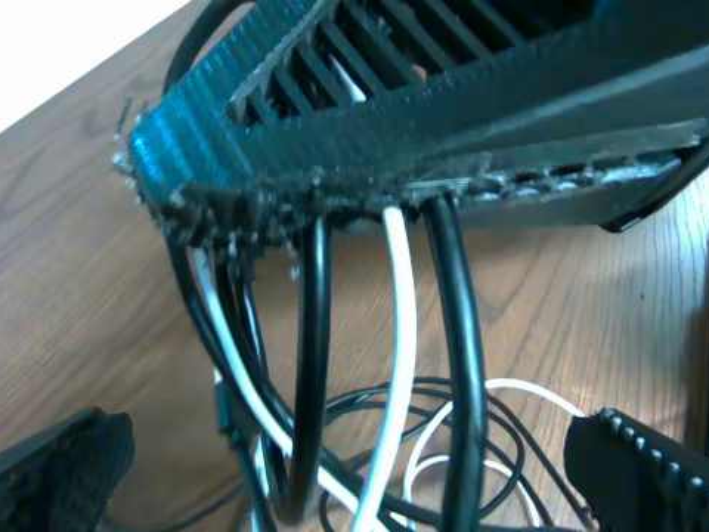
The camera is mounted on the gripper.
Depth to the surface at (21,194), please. roughly 48.0 cm
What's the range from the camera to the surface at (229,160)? roughly 6.2 cm
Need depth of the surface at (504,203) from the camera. roughly 7.1 cm
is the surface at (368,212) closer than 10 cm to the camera yes
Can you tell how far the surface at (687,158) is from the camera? roughly 6.8 cm
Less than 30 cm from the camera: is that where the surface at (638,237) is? no
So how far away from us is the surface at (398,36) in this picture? roughly 7.0 cm
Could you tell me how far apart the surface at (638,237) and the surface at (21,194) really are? roughly 61.2 cm
